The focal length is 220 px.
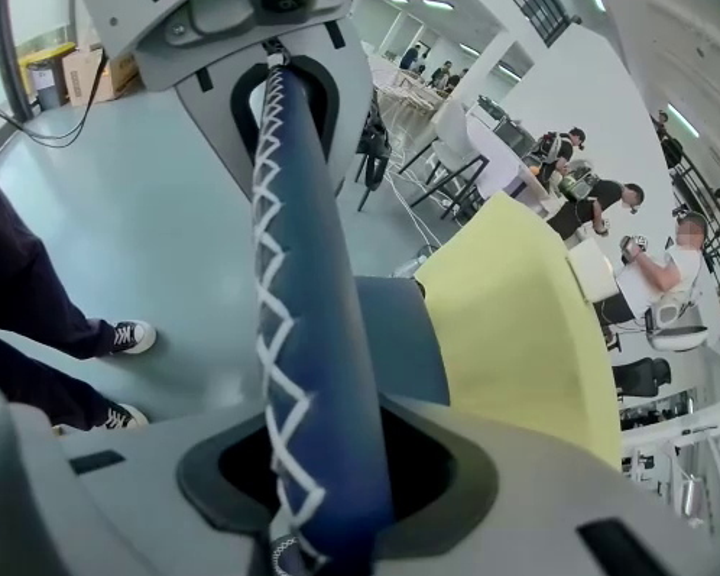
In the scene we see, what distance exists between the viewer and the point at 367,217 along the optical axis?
1405 mm

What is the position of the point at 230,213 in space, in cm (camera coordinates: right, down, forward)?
(-65.4, -38.2, 96.8)

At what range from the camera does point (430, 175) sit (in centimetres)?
199.3

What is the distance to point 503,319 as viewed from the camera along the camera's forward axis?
48.0 centimetres

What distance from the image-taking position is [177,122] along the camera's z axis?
103.9cm

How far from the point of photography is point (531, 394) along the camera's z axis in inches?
16.11

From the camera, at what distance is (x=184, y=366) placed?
624 millimetres

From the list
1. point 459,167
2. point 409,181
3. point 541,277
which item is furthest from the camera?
point 409,181

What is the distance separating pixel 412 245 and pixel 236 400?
4.469 ft

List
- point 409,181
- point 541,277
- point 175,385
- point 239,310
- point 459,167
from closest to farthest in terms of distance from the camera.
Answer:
1. point 541,277
2. point 175,385
3. point 239,310
4. point 459,167
5. point 409,181

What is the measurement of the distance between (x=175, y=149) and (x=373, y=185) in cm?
127.6

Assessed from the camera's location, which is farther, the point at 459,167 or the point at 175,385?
the point at 459,167

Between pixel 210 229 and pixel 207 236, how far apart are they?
0.045 m

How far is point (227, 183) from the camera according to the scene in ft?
3.390

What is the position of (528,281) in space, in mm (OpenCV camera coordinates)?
(400, -15, 453)

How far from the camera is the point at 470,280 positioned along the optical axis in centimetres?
58.5

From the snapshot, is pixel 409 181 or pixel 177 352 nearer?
pixel 177 352

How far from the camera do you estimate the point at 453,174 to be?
141.2 cm

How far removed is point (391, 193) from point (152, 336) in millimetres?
1749

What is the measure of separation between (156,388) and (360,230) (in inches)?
50.12

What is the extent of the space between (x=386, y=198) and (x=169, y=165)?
1.482 m

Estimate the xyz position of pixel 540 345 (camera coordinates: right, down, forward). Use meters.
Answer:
(0.390, 0.122, 0.396)

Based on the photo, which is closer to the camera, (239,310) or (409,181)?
(239,310)
